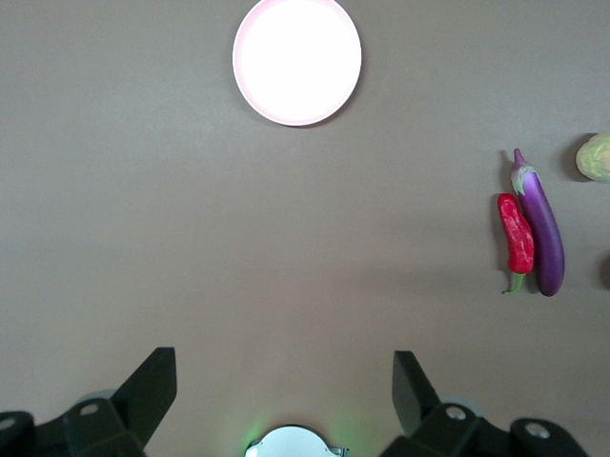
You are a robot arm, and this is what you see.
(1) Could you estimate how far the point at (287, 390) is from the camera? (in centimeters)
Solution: 70.4
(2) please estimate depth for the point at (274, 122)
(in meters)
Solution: 0.607
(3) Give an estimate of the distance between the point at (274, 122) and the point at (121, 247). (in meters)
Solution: 0.358
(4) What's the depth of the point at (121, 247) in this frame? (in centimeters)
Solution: 66.8
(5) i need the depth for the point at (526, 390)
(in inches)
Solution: 26.5
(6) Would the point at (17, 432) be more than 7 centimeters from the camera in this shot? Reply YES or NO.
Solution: YES
